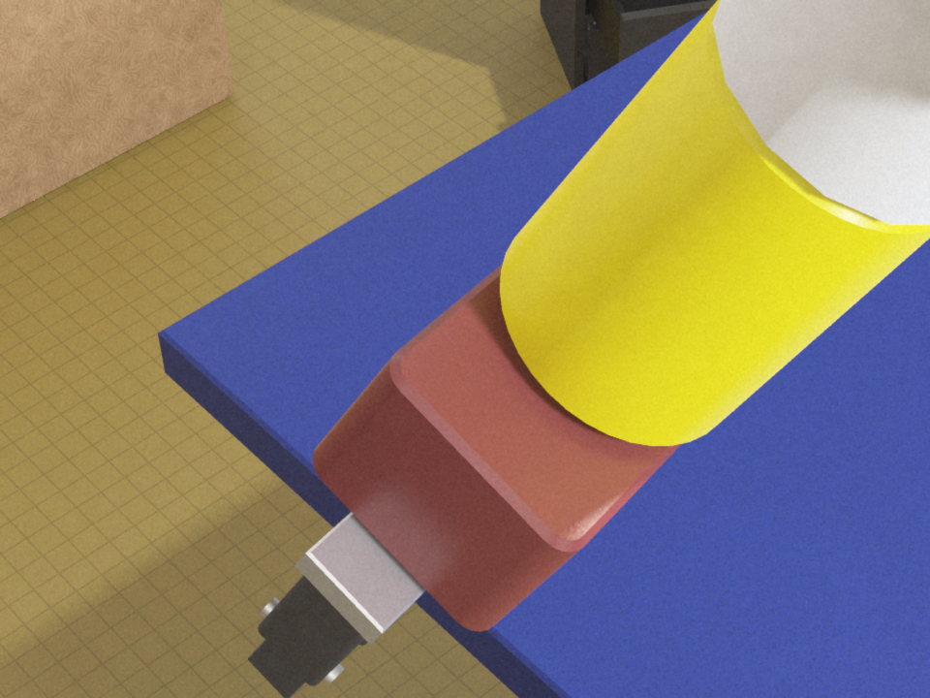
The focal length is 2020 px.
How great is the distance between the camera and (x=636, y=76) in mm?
1033

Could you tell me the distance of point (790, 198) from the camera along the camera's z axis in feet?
0.96

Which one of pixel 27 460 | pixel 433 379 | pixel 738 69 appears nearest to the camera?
pixel 738 69

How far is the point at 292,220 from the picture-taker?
2.04 meters

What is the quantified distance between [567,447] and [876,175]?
0.08 metres

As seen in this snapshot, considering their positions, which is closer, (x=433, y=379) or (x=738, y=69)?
(x=738, y=69)

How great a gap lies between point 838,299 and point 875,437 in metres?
0.56

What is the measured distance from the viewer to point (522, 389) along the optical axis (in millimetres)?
342

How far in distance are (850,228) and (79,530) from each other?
1.53 m

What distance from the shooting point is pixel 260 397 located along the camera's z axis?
2.891 feet

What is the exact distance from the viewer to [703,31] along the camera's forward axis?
0.30 meters

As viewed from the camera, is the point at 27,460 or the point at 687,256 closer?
the point at 687,256

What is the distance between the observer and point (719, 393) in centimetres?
33.2

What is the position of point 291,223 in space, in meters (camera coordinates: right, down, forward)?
(-0.175, -0.127, 2.035)

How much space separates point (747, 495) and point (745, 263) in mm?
543

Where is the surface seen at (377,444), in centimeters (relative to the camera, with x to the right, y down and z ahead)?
(-1.5, 1.6, 34.2)

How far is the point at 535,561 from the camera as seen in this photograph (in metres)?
0.33

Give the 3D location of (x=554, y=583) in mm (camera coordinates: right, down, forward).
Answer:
(36, 94, 807)

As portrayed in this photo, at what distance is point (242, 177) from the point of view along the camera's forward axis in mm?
2085

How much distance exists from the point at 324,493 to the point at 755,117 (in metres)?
0.58

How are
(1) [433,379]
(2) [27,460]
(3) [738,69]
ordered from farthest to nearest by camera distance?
(2) [27,460]
(1) [433,379]
(3) [738,69]

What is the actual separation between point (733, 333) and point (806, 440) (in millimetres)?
552
